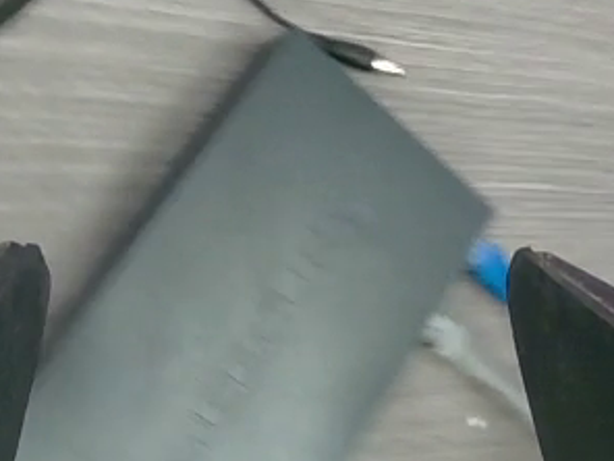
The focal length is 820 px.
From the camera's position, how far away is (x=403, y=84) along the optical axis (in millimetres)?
304

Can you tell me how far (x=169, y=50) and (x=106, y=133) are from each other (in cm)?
3.5

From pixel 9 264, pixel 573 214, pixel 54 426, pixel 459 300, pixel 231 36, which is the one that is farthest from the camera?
pixel 573 214

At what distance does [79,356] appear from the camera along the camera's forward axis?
0.757ft

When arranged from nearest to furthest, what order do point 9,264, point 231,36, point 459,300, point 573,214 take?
point 9,264, point 231,36, point 459,300, point 573,214

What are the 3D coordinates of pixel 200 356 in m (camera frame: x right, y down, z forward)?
(-0.032, 0.037, 0.245)

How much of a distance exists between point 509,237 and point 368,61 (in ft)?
0.307

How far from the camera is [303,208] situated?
10.20 inches

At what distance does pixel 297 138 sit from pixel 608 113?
16.0cm

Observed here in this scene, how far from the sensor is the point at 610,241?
347 mm

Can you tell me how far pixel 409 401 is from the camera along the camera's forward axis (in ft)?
1.002

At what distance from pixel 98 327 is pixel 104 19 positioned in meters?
0.098

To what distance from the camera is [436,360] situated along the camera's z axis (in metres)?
0.310

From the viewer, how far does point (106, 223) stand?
10.15 inches

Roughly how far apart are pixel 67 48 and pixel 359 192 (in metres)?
0.104

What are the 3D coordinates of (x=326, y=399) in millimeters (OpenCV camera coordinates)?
(6, 53, 263)

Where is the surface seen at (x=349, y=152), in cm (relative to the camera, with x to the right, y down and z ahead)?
(1.4, -2.6, 26.6)

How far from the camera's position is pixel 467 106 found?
0.316 metres

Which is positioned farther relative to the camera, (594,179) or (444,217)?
(594,179)

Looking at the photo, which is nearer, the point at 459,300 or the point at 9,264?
the point at 9,264

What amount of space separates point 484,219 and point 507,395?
2.87 inches

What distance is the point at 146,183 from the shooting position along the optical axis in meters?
0.263

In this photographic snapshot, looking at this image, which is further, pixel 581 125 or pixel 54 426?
pixel 581 125
